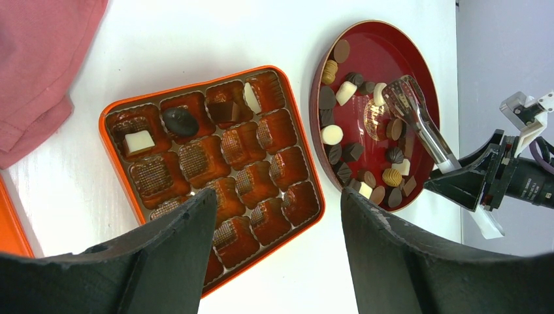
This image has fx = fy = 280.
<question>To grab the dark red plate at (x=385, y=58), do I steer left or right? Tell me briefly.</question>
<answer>The dark red plate at (x=385, y=58)? right.</answer>
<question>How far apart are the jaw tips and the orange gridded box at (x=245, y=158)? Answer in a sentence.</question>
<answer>I estimate 158 millimetres.</answer>
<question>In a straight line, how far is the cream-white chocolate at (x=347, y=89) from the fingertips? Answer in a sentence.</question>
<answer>That's about 289 millimetres.</answer>
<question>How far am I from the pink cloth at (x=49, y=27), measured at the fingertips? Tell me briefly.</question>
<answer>Around 212 millimetres to the pink cloth at (x=49, y=27).</answer>
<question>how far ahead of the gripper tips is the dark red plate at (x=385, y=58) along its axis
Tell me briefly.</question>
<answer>Still 358 millimetres.</answer>
